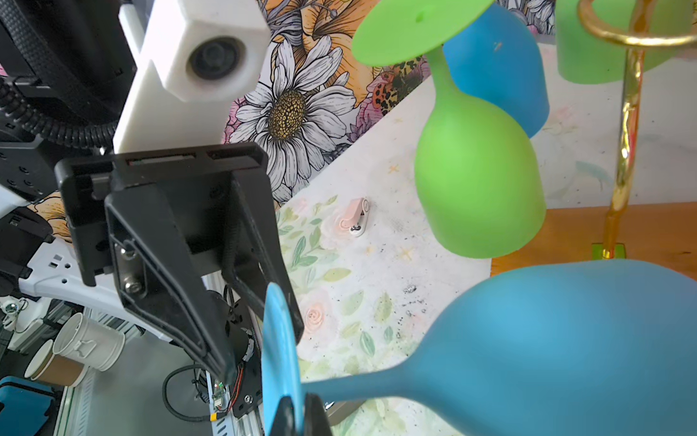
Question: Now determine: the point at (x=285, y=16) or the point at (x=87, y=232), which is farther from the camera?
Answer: Seen from the camera, of the point at (x=285, y=16) and the point at (x=87, y=232) the further one is the point at (x=285, y=16).

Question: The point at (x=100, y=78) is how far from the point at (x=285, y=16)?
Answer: The segment joining the point at (x=285, y=16) and the point at (x=100, y=78) has a length of 21.3 inches.

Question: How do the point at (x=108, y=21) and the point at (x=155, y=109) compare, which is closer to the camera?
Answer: In this photo, of the point at (x=108, y=21) and the point at (x=155, y=109), the one closer to the camera is the point at (x=155, y=109).

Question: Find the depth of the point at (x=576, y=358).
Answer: By my estimate, the point at (x=576, y=358) is 4.6 inches from the camera.

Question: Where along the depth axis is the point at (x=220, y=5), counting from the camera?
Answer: The camera is separated from the point at (x=220, y=5) by 3.9 inches.

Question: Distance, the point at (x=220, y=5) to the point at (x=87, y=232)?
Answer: Straight-line distance, the point at (x=220, y=5) to the point at (x=87, y=232): 4.5 inches.

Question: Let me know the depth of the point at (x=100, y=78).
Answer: From the lens, the point at (x=100, y=78) is about 6.1 inches away.

